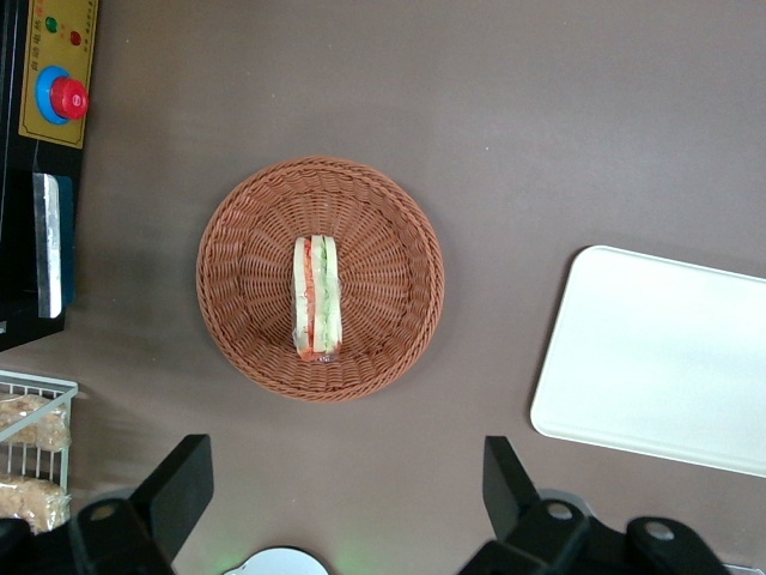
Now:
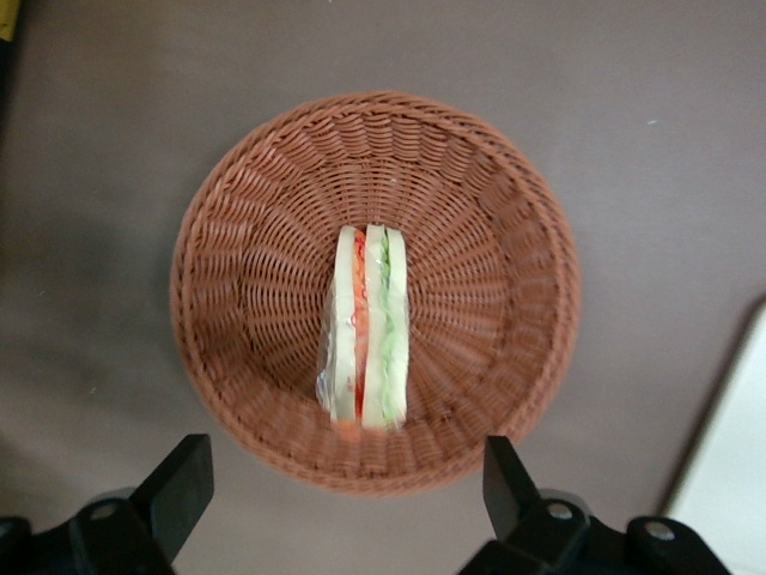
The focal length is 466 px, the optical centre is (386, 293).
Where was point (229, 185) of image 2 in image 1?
[224, 221]
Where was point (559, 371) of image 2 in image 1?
[436, 312]
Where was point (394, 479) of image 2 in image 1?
[347, 390]
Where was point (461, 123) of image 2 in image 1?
[358, 170]
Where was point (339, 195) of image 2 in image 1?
[293, 218]
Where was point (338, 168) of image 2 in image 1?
[290, 201]
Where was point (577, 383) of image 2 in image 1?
[463, 321]
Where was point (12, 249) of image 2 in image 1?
[93, 274]
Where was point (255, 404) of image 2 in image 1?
[257, 354]
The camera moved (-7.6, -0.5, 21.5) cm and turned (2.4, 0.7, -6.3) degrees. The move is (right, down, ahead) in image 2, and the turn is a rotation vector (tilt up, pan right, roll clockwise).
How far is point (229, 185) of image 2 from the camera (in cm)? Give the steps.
Match in image 1: (224, 221)
Lens distortion: small
With the camera's turn undone = (224, 221) rotated by (-2.4, -0.7, 6.3) degrees = (226, 223)
Shift in y = 223 - 185 = 38 px
Pixels from centre = 223 - 293 = -70 px
Depth = (focal length * move down - pixels from centre * move ahead) / shift = (466 * (-0.5) - (-70) * 21.5) / 38 = (-233 - (-1505)) / 38 = 1272 / 38 = 33.5 cm
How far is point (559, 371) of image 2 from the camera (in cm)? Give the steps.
Match in image 1: (436, 312)
Lens distortion: small
With the camera's turn undone = (436, 312) rotated by (-2.4, -0.7, 6.3) degrees = (427, 337)
Shift in x = 427 - 559 = -132 px
Pixels from centre = 427 - 386 = 41 px
Depth = (focal length * move right - pixels from centre * move ahead) / shift = (466 * (-7.6) - 41 * 21.5) / (-132) = (-3541.6 - 881.5) / (-132) = -4423.1 / (-132) = 33.5 cm
